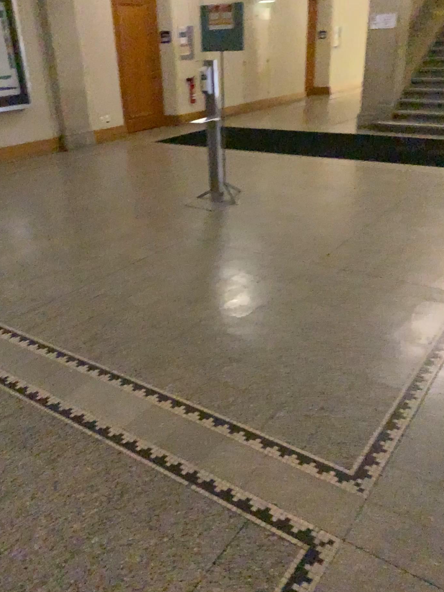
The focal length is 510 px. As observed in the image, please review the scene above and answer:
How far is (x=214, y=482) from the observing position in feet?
6.30

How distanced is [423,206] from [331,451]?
358 centimetres

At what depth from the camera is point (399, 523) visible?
5.65ft

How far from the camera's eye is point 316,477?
6.30ft

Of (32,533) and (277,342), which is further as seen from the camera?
(277,342)

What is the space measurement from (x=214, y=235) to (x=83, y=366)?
2.08m

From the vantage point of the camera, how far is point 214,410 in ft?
7.58

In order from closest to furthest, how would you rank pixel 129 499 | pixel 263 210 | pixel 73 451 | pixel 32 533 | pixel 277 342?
1. pixel 32 533
2. pixel 129 499
3. pixel 73 451
4. pixel 277 342
5. pixel 263 210

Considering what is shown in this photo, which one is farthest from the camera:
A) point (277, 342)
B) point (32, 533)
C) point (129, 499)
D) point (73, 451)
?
point (277, 342)

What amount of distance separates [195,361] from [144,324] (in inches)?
20.2

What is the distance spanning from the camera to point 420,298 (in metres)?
3.23

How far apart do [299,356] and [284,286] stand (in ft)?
2.85

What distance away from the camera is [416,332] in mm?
2850

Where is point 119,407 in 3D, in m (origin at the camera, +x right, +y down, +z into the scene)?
(-0.46, 0.51, 2.34)

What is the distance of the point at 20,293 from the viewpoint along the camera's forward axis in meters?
3.51

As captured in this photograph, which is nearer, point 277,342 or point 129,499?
point 129,499

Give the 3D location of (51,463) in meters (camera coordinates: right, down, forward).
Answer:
(-0.67, 0.66, 2.03)

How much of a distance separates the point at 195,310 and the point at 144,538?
165cm

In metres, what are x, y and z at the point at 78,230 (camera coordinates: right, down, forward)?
(-1.30, -0.60, 4.65)

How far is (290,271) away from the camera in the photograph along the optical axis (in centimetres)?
368

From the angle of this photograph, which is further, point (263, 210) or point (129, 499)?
point (263, 210)

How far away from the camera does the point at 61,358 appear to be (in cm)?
273

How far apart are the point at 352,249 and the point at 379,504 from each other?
252 cm
